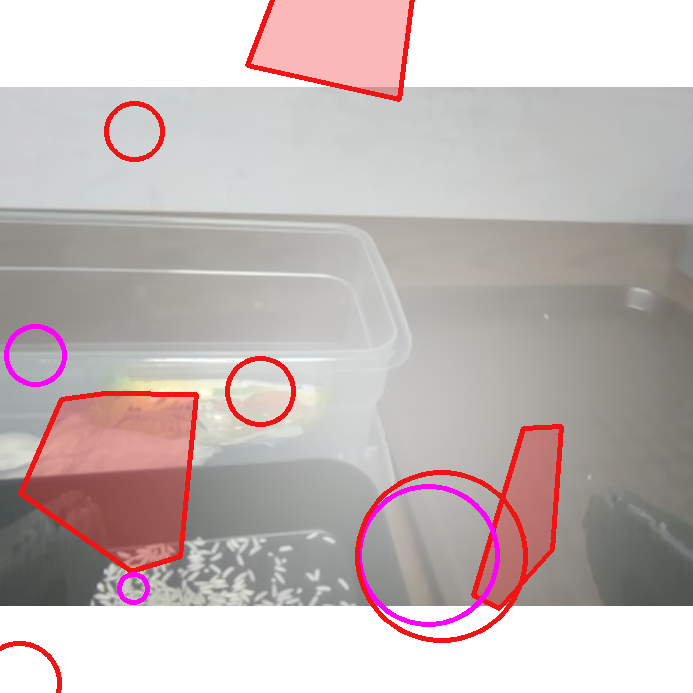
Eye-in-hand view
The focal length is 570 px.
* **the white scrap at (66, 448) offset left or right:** left: 13.2 centimeters
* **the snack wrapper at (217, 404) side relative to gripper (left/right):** left
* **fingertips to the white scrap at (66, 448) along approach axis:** 14.6 centimeters
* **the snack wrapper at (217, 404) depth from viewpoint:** 30.6 centimeters
